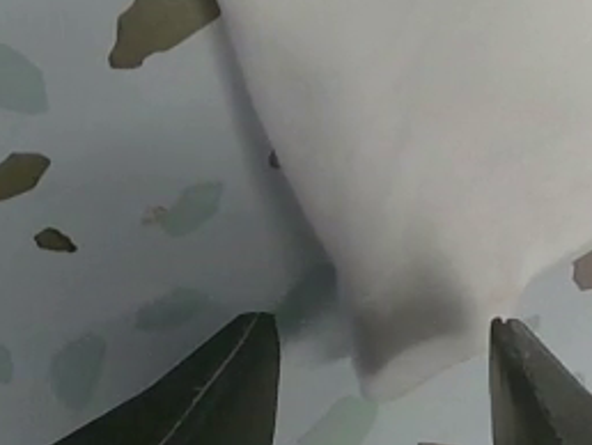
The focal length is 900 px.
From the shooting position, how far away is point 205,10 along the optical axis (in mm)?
132

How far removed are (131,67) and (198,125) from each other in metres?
0.014

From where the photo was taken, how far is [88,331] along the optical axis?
150 mm

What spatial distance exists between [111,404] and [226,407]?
0.056 metres

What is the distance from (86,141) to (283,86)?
30 mm

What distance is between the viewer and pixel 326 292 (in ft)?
0.540

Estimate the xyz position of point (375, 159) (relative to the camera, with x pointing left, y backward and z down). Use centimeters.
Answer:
(-1.4, -15.1, -1.1)

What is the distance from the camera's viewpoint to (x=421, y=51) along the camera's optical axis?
0.148 metres

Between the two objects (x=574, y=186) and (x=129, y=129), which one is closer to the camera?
(x=129, y=129)

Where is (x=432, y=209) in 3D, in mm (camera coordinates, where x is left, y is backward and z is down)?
(-25, -160, -2)

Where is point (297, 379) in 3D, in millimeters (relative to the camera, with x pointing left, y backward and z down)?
(-1, -171, 29)

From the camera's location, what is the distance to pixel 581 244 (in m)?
0.180

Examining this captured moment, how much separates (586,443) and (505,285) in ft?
0.289

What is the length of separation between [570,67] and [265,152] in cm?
6.0

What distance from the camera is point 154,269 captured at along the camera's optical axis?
0.490ft

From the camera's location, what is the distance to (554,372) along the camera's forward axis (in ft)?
0.363

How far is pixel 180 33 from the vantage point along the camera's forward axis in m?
0.133

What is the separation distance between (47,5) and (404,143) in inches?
2.42

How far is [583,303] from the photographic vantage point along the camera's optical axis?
19.3 cm

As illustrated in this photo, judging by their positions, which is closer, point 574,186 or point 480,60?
point 480,60

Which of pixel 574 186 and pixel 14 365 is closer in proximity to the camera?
pixel 14 365
